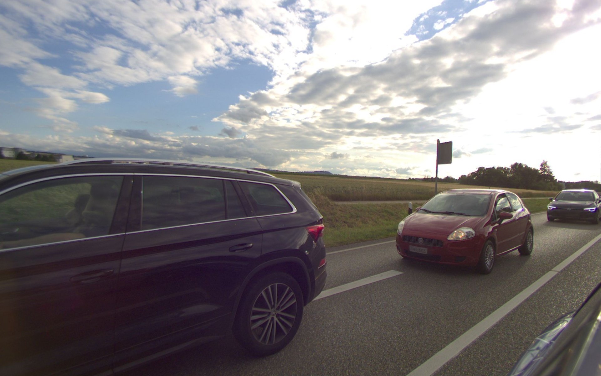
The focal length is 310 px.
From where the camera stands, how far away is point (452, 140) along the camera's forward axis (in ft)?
47.3

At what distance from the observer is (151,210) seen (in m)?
2.26

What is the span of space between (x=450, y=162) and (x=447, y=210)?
9388mm

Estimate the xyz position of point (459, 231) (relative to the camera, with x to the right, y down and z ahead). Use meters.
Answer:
(2.85, 0.79, 5.45)

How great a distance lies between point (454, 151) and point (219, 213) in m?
14.5

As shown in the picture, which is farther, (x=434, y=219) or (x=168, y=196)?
(x=434, y=219)

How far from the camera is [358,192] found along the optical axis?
21.8 m

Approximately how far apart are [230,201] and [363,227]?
9.44 meters

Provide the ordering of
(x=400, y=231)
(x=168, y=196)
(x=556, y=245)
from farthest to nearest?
(x=556, y=245), (x=400, y=231), (x=168, y=196)

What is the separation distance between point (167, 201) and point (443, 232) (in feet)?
15.3

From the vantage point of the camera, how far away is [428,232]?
5509 mm

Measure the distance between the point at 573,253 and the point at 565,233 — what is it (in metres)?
3.90

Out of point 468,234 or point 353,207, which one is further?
point 353,207

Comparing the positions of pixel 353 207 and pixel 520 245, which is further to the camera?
pixel 353 207

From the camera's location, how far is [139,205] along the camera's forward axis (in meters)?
2.21

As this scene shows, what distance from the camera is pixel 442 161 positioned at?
15.0 metres

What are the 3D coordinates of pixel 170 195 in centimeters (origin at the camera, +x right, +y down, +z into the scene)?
(-96, 8, 237)

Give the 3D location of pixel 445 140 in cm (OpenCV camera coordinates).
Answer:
(704, -198, 1465)

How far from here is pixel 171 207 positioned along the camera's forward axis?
2.51 metres

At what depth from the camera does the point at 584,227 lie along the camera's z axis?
11.7 m

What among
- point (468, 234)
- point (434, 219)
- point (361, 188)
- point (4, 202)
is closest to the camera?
point (4, 202)

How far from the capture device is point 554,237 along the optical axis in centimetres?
918

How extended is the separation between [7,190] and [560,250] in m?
9.80
